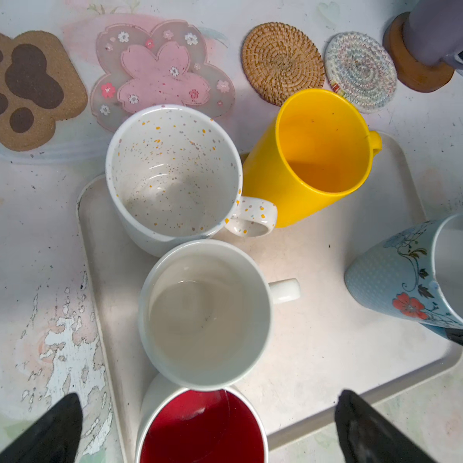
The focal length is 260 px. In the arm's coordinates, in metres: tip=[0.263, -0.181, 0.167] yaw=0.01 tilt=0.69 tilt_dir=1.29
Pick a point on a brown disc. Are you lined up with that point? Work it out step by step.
Brown disc: pixel (283, 61)
Going straight down, the gripper lands at: (172, 335)
Gap right in the image ≈ 0.126 m
Gap up in the image ≈ 0.294 m
Image right, in the arm's axes = (cos(yaw), sin(yaw)) = (cos(0.01), sin(0.01)) = (1.000, 0.010)
Image up, in the arm's axes = (-sin(yaw), cos(yaw)) = (-0.010, 1.000)
Move = gap right × image right + gap up × image up = 0.126 × (1.000, 0.010) + 0.294 × (-0.010, 1.000) = (0.123, 0.295) m
Target = tip + move = (0.263, -0.181) + (0.123, 0.295) = (0.386, 0.114) m
Distance to move = √(0.123² + 0.295²) = 0.320 m
Lined up (within 0.02 m)? 0.320 ≥ 0.02, so no
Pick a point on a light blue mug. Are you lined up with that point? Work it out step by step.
Light blue mug: pixel (431, 257)
Going straight down, the gripper lands at: (172, 335)
Gap right in the image ≈ 0.177 m
Gap up in the image ≈ 0.057 m
Image right, in the arm's axes = (cos(yaw), sin(yaw)) = (cos(0.01), sin(0.01)) = (1.000, 0.010)
Image up, in the arm's axes = (-sin(yaw), cos(yaw)) = (-0.010, 1.000)
Move = gap right × image right + gap up × image up = 0.177 × (1.000, 0.010) + 0.057 × (-0.010, 1.000) = (0.176, 0.059) m
Target = tip + move = (0.263, -0.181) + (0.176, 0.059) = (0.439, -0.122) m
Distance to move = √(0.176² + 0.059²) = 0.186 m
Lined up (within 0.02 m)? 0.186 ≥ 0.02, so no
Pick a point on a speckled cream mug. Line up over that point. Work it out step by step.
Speckled cream mug: pixel (172, 166)
Going straight down, the gripper lands at: (172, 335)
Gap right in the image ≈ -0.006 m
Gap up in the image ≈ 0.147 m
Image right, in the arm's axes = (cos(yaw), sin(yaw)) = (cos(0.01), sin(0.01)) = (1.000, 0.010)
Image up, in the arm's axes = (-sin(yaw), cos(yaw)) = (-0.010, 1.000)
Move = gap right × image right + gap up × image up = -0.006 × (1.000, 0.010) + 0.147 × (-0.010, 1.000) = (-0.007, 0.147) m
Target = tip + move = (0.263, -0.181) + (-0.007, 0.147) = (0.256, -0.034) m
Distance to move = √((-0.007)² + 0.147²) = 0.147 m
Already lined up (within 0.02 m)? 0.147 ≥ 0.02, so no
